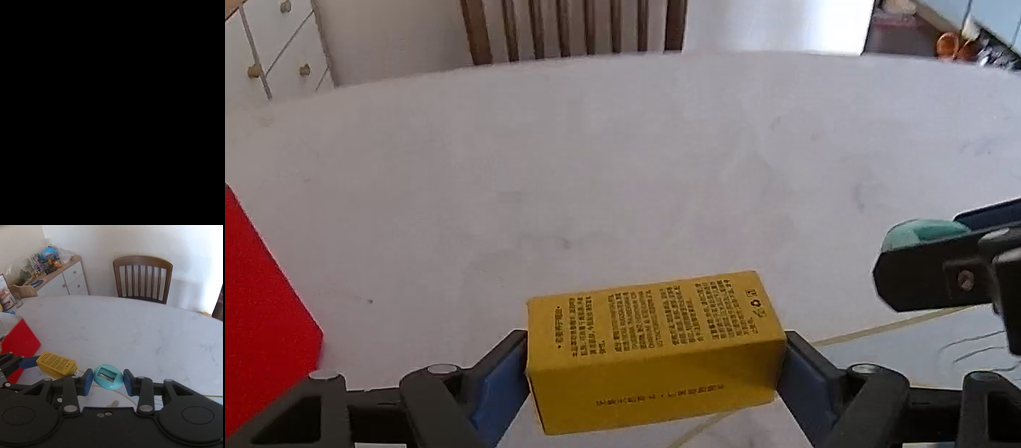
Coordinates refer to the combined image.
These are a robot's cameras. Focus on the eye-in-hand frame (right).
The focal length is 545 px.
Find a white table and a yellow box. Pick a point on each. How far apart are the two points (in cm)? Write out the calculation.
White table: pixel (587, 163), depth ≈ 35.5 cm
Yellow box: pixel (652, 356), depth ≈ 12.9 cm
Offset across the image ≈ 7.9 cm
Depth offset = 35.5 - 12.9 = 22.6 cm
Total distance = √(offset across the image² + depth offset²) = √(7.9² + 22.6²) = 23.9 cm
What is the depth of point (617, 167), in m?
0.355
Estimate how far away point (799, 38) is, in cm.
126.0
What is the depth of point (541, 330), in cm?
13.5
